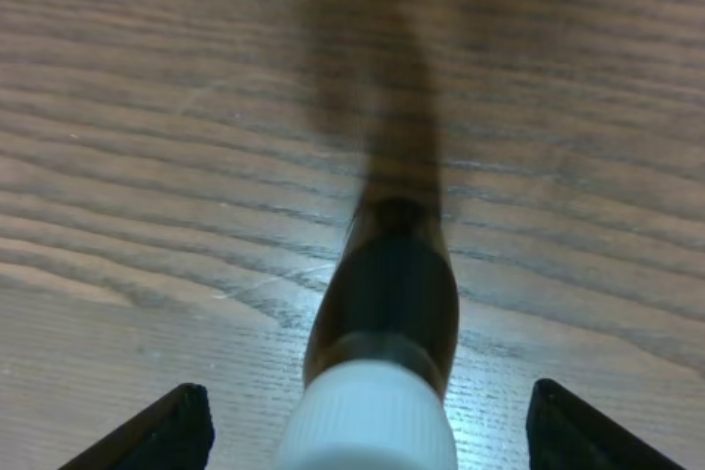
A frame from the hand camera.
Distance from the end of the fingers to the white cap near [368, 442], please. Use inches. No need to be exact. Return JSON. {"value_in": 1}
